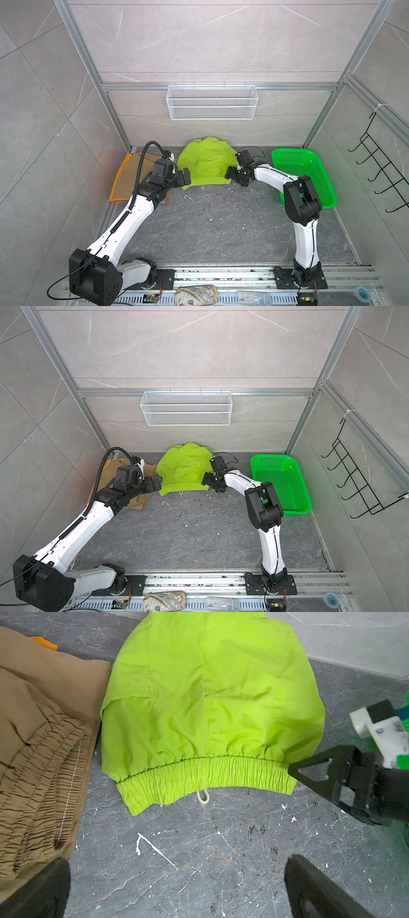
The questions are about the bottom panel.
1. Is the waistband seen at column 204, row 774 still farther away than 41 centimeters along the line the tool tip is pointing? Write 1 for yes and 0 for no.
0
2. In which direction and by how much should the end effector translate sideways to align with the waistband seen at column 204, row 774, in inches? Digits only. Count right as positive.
1.6
